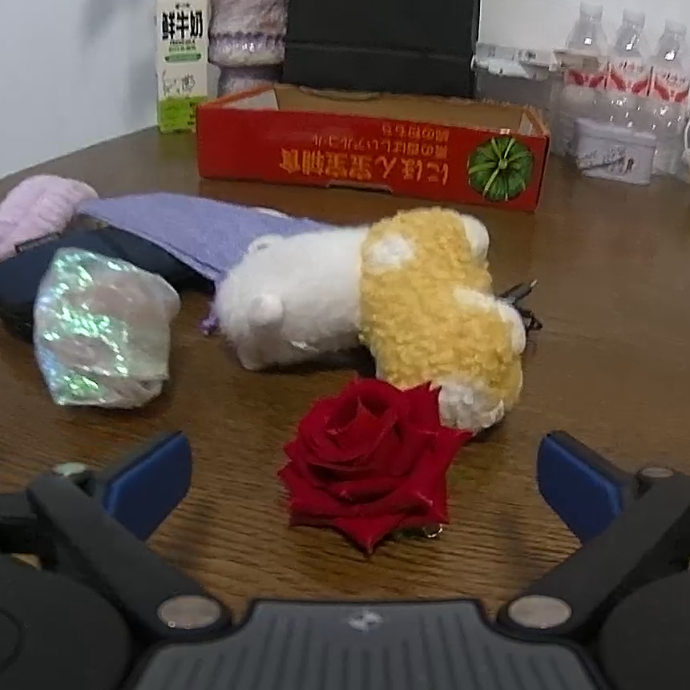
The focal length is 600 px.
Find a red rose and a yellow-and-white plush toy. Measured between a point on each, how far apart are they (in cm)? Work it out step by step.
Red rose: at (372, 451), depth ~ 17.0 cm
Yellow-and-white plush toy: at (434, 320), depth ~ 21.5 cm
Offset across the image ~ 4.3 cm
Depth offset = 21.5 - 17.0 = 4.5 cm
Distance = sqrt(offset across the image**2 + depth offset**2) = sqrt(4.3**2 + 4.5**2) = 6.2 cm
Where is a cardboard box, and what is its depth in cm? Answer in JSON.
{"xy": [452, 151], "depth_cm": 50.6}
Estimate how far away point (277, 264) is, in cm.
25.1
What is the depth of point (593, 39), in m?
0.734
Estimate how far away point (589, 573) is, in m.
0.063
